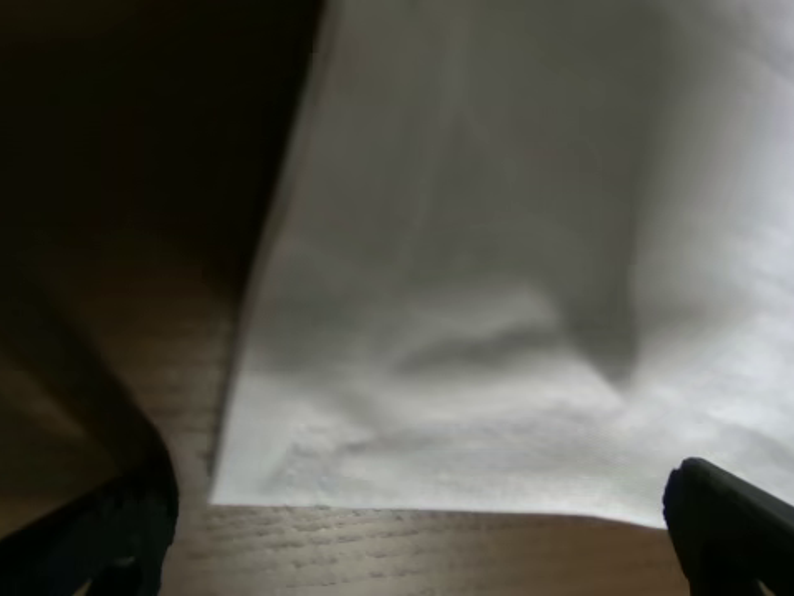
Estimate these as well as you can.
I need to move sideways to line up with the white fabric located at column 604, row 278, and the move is 0.04 m right.
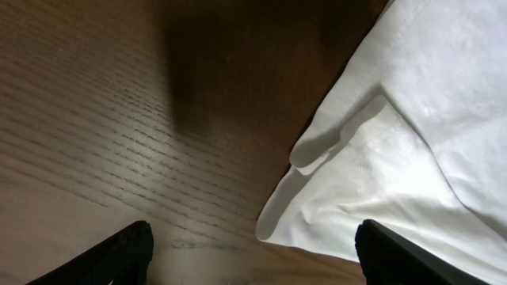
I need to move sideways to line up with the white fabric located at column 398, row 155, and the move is 0.11 m right.
